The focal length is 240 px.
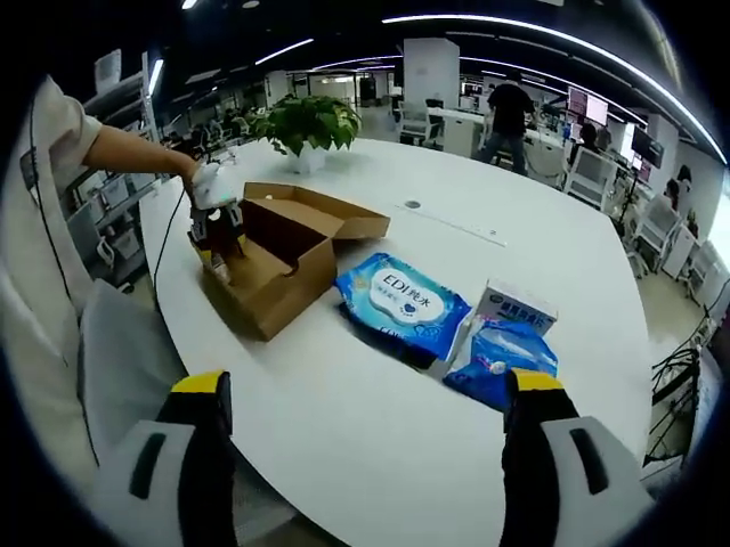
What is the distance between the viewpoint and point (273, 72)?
448.6 cm

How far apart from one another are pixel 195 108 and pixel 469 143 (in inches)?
254.80

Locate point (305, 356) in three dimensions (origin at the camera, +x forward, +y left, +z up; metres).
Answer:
(0.300, 0.081, -0.117)

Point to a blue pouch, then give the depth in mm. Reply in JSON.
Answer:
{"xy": [499, 359], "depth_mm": 226}

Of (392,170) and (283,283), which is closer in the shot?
(283,283)

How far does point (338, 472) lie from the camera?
18.7 cm

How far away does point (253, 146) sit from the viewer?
143.9 cm

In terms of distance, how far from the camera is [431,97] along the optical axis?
429.2cm

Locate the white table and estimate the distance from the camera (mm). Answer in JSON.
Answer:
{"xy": [376, 433], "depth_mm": 221}

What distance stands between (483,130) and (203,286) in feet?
10.636

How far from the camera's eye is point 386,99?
492.8cm

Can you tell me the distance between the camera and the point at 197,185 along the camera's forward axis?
28.8cm

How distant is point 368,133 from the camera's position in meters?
4.473

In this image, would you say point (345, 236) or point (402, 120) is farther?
point (402, 120)

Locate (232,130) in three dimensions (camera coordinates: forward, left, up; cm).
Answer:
(483.4, 352.2, 365.8)

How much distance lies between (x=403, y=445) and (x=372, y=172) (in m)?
0.778

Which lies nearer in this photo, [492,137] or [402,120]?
[492,137]

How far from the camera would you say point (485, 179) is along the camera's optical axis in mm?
740

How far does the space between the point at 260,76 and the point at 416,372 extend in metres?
7.408

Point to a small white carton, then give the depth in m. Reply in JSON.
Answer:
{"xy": [516, 308], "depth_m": 0.276}
